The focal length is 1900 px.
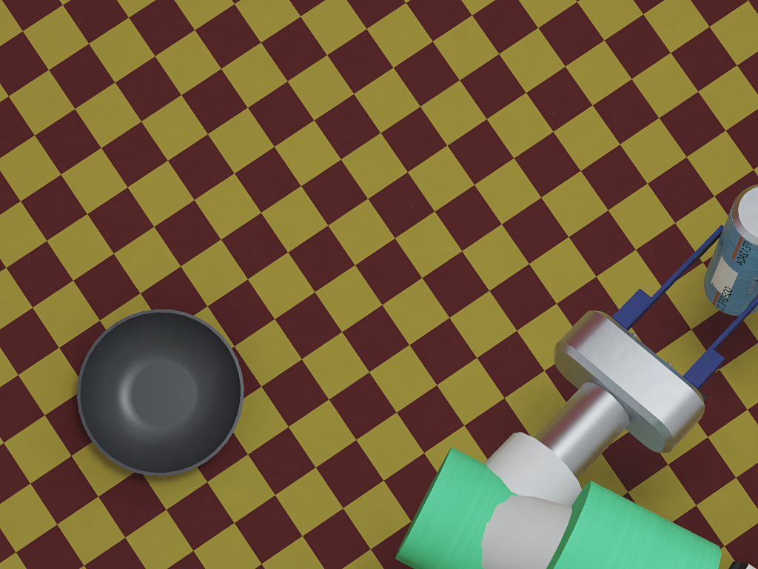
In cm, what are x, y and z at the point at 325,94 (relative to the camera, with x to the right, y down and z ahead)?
(-5.2, -18.4, 184.0)

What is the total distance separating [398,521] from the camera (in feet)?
5.88

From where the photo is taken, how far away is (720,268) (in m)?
1.46

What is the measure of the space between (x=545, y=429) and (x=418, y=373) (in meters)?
0.43

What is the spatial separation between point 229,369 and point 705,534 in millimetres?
476

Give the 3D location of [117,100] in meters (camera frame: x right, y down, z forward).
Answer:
(-0.254, -0.178, 1.838)

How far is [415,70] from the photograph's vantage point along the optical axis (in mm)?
1843

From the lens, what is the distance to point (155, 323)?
1.79m

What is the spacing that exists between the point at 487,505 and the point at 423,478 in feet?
1.55

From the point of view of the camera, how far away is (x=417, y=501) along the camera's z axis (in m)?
1.80

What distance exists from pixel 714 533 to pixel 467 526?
0.54 meters

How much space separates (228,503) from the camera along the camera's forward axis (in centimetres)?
179.5

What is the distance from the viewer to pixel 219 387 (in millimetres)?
1797

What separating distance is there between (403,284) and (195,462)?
0.26m

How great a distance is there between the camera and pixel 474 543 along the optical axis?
4.337 feet

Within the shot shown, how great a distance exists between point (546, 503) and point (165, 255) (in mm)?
621

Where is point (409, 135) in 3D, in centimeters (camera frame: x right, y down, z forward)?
(3.0, -14.4, 183.6)

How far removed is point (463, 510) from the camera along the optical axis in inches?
52.14
